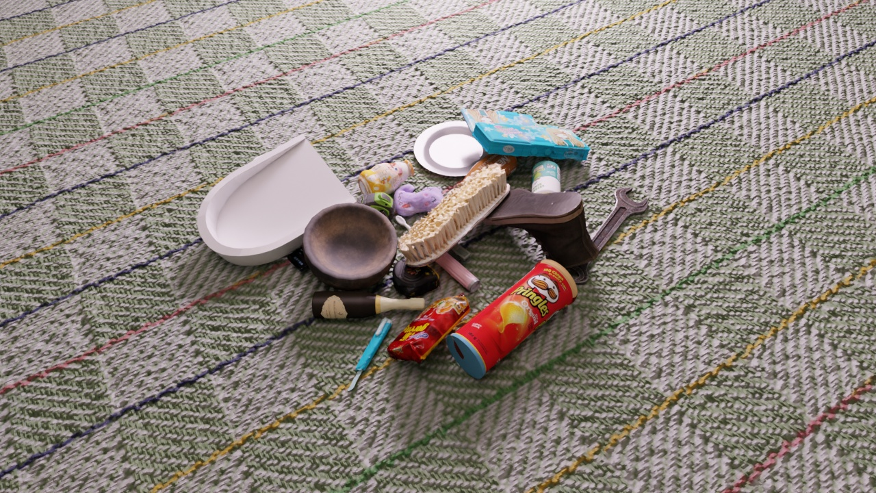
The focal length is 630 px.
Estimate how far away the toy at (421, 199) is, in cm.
121.4
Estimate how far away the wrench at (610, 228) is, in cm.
115.6
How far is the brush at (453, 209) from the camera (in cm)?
110.7
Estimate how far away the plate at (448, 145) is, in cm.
132.5
